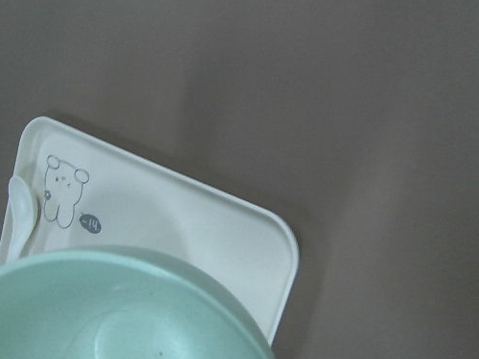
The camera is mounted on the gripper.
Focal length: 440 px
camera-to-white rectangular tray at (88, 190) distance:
40.3cm
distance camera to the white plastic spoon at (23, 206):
42.8cm
